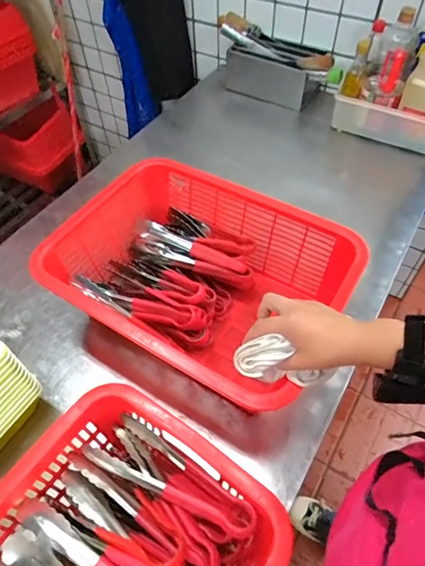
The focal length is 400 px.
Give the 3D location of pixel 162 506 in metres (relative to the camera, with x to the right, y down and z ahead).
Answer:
(-0.061, 0.273, 0.490)

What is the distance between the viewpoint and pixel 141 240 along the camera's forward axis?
788 millimetres

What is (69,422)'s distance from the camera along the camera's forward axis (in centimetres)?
54.4

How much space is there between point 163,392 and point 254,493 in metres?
0.269

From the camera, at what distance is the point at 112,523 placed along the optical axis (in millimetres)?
480

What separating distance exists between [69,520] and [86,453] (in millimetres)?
75

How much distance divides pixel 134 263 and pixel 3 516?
470mm

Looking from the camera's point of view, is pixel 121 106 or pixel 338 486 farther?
pixel 121 106

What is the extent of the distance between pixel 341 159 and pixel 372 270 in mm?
382

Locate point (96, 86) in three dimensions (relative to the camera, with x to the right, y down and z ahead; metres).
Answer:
(-0.503, -0.852, 1.730)

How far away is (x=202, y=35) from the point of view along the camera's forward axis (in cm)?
129.1

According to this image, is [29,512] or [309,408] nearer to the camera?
[29,512]

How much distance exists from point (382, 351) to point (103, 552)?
389 millimetres

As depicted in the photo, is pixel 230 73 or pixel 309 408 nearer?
pixel 309 408

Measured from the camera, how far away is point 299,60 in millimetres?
1103

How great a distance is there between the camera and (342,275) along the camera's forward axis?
712 millimetres

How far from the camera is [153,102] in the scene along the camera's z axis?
154.3 centimetres

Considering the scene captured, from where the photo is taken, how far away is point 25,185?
2027mm

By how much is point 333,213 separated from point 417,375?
63.5cm

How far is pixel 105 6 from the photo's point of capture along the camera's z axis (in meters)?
1.356

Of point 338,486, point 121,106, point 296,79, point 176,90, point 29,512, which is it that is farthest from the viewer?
point 121,106

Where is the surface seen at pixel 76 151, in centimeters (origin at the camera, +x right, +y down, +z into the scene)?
(-61.1, -59.0, 179.4)

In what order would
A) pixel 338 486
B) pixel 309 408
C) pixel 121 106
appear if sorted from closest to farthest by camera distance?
pixel 309 408 → pixel 338 486 → pixel 121 106
